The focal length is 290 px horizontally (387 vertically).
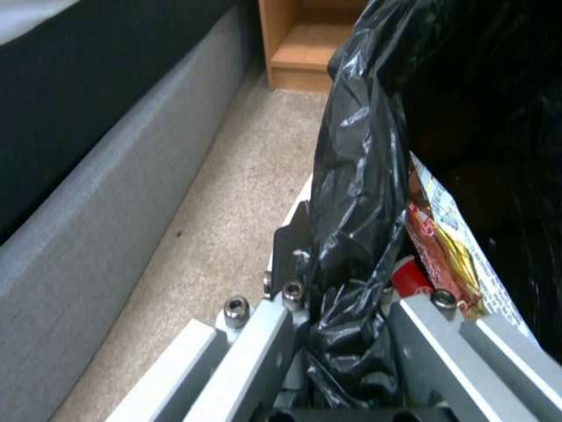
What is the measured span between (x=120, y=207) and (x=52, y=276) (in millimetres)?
114

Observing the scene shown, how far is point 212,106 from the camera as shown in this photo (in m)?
0.663

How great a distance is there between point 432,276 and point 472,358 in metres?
0.098

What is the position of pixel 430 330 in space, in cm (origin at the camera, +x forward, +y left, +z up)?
(7.7, -4.1, -2.4)

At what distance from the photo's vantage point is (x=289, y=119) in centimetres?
71.5

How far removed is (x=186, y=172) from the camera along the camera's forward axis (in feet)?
1.960

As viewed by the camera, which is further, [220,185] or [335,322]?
[220,185]

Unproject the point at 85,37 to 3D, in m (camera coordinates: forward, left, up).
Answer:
(0.372, 0.259, 0.176)

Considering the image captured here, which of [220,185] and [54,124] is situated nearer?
[54,124]

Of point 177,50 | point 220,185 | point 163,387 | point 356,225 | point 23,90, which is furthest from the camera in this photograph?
point 220,185

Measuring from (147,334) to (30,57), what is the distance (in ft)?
1.034

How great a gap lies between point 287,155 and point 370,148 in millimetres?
553

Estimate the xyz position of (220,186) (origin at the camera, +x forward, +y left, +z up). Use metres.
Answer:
(0.611, 0.127, 0.046)

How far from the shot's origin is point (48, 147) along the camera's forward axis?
0.355 meters

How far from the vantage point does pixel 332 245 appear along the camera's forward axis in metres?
0.092

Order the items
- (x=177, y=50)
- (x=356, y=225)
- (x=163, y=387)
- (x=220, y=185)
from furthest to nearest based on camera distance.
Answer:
(x=220, y=185)
(x=177, y=50)
(x=356, y=225)
(x=163, y=387)

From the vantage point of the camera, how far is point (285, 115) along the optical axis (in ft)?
2.386

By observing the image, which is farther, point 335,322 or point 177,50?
point 177,50

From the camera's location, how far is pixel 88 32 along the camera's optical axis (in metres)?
0.374

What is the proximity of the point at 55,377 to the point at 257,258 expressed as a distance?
31.5cm

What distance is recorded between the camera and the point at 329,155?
10.2cm

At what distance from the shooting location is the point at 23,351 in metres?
0.342

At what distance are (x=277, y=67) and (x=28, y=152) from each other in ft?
1.889
